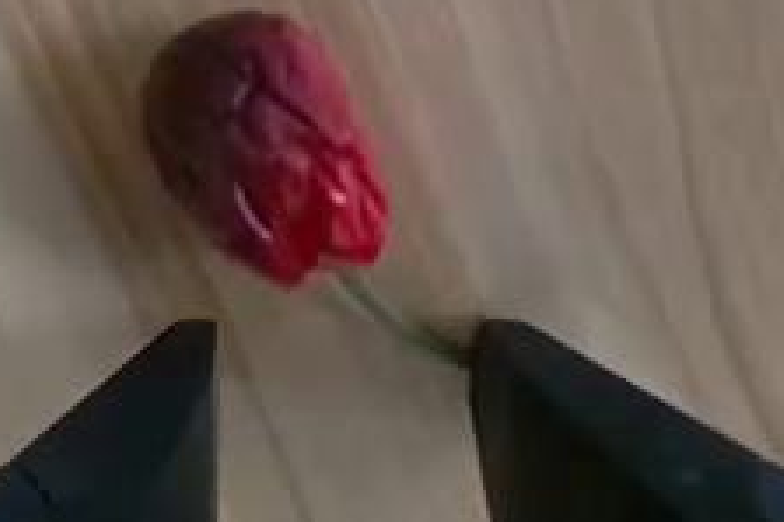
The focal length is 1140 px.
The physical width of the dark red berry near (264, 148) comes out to 17 mm.
